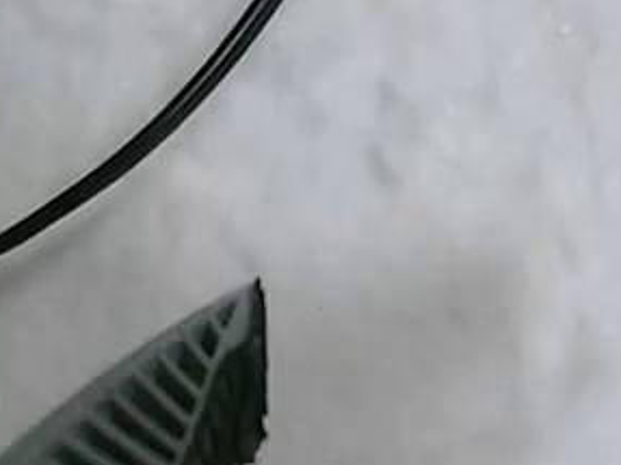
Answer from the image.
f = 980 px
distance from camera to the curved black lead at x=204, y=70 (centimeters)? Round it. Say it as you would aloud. Fifteen centimetres.
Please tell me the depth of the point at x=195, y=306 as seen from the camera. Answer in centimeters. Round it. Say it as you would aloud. Sixteen centimetres.
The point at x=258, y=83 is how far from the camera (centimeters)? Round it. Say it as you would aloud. Sixteen centimetres.
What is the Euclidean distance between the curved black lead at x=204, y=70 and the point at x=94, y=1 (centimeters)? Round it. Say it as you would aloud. Three centimetres.
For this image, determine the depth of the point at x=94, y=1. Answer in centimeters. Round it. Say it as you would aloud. Seventeen centimetres.
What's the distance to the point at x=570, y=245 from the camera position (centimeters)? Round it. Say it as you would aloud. Fifteen centimetres.
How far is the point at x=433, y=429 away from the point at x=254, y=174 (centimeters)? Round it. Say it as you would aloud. Five centimetres.
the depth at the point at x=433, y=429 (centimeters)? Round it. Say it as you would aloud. Fifteen centimetres.
